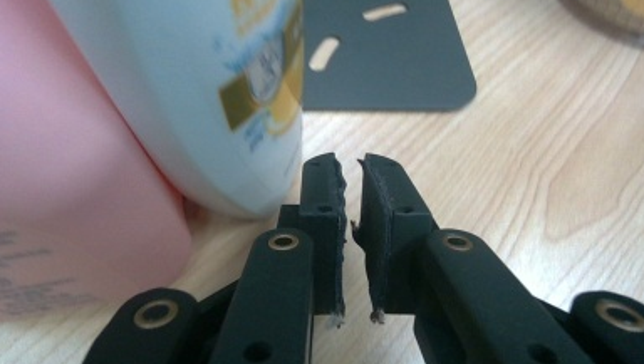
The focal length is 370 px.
quick check: the point at (451, 98) or the point at (108, 88) closer to cam?
Comparing the point at (451, 98) with the point at (108, 88), the nearer to the camera is the point at (108, 88).
Could you tell me how far apart the point at (111, 247) and the point at (451, 98) really are?
The direct distance between the point at (111, 247) and the point at (451, 98) works out to 13.8 cm.
Quick one: depth of the point at (505, 185)?
Relative to the camera, the point at (505, 185) sits at a depth of 13.9 cm.
Tell me the distance from the viewpoint to the point at (327, 217).
The point at (327, 217) has a depth from the camera of 7.8 cm.
